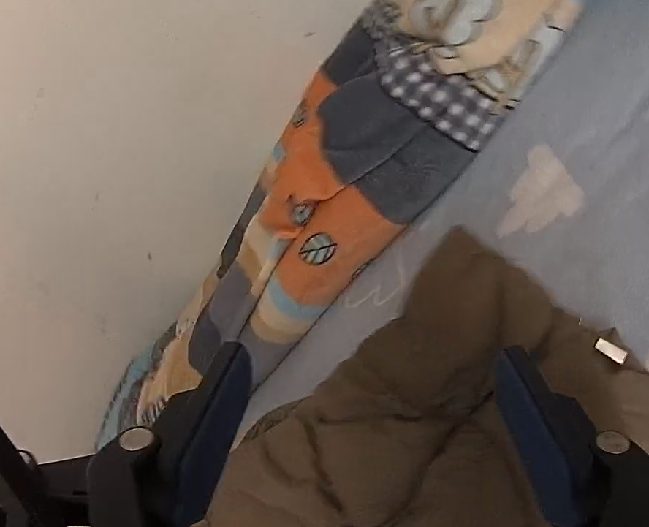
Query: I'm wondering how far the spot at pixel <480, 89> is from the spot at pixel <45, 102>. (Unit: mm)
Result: roughly 1007 millimetres
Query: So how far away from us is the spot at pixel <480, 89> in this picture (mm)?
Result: Around 409 millimetres.
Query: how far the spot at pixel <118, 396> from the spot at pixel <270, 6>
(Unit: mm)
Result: About 1008 millimetres apart.
